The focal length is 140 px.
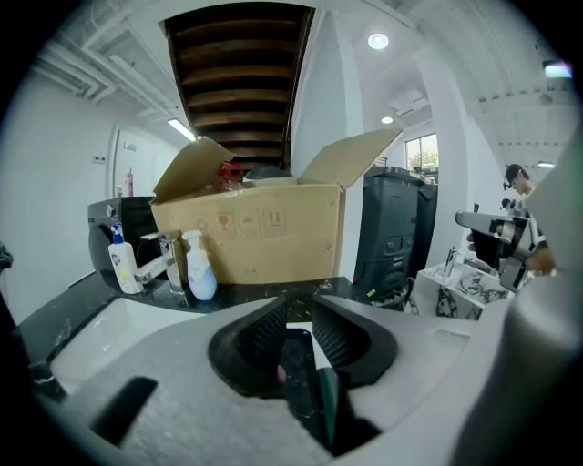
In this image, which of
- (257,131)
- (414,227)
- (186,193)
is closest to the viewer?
(186,193)

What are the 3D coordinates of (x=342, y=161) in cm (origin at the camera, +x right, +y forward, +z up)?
(16.0, 42.8, 23.9)

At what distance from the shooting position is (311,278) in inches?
15.88

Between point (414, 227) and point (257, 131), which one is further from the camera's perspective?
point (257, 131)

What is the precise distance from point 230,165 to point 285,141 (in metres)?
1.42

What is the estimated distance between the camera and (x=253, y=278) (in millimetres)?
373

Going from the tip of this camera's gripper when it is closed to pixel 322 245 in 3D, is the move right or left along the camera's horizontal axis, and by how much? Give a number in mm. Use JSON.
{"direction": "right", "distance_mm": 67}

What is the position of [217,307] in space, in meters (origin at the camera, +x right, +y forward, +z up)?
(-0.184, 0.277, -0.181)

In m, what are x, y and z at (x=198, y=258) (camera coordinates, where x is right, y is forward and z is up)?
(-0.221, 0.273, -0.061)

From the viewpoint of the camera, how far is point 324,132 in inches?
30.29

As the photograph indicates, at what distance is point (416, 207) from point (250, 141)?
6.595 feet

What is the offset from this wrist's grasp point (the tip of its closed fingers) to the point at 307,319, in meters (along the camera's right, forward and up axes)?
(0.018, 0.150, -0.134)

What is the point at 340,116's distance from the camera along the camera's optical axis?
561 millimetres

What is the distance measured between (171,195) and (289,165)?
2.00 metres

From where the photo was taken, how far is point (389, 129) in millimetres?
314

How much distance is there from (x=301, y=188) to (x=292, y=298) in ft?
0.88

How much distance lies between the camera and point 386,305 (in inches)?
33.27

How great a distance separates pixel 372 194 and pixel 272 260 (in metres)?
0.73

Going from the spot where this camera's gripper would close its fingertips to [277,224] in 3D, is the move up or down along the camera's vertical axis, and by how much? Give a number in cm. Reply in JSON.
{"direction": "up", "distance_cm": 7.0}

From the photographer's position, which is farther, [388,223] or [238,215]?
[388,223]

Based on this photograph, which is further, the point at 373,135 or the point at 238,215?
the point at 373,135

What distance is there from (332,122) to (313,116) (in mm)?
446

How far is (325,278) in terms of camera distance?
1.356ft

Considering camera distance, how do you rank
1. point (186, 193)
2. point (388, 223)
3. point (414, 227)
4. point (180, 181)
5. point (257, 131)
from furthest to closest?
point (257, 131) → point (414, 227) → point (388, 223) → point (186, 193) → point (180, 181)

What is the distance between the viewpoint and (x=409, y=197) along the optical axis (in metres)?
0.77

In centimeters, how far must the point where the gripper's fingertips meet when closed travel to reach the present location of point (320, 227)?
24.4

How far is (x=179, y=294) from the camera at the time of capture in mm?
283
